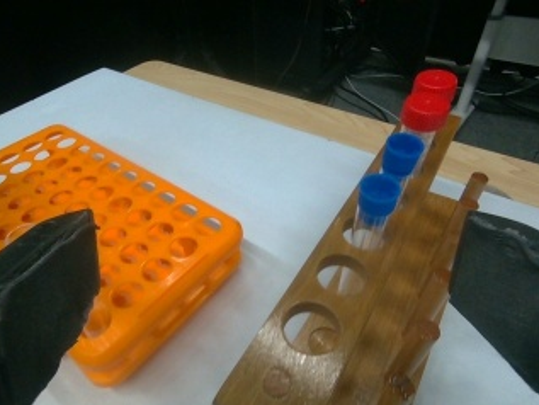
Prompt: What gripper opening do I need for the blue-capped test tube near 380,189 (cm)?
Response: 1.3

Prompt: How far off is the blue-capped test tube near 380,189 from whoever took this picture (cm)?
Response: 15.1

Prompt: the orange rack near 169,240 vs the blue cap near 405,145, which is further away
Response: orange rack

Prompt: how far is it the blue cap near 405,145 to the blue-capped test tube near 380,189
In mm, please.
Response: 31

